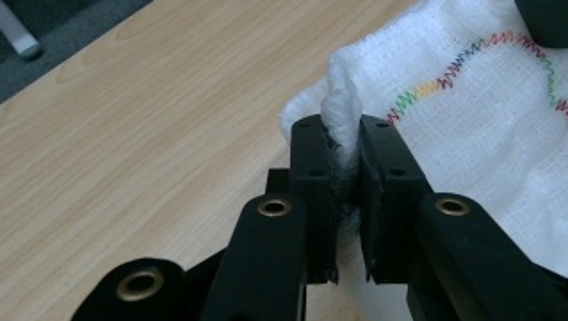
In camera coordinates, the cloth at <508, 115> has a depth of 0.123 m.
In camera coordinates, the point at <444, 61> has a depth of 0.112 m.
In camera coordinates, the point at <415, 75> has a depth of 0.110 m.
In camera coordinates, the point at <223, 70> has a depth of 0.237 m.
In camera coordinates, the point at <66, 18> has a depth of 1.435 m.
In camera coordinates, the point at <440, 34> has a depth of 0.114 m.
